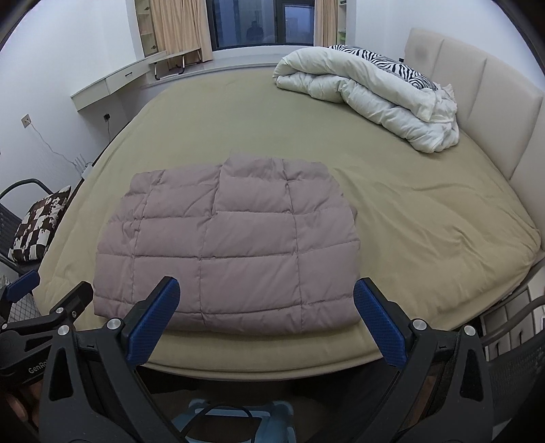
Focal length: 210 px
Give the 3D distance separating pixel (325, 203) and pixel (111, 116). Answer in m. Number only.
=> 2.670
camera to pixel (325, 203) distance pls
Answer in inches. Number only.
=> 13.7
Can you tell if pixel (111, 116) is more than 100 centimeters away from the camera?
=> Yep
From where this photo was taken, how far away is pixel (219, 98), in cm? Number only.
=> 94.1
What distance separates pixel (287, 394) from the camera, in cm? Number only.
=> 58.6
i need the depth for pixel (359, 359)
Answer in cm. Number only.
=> 26.0
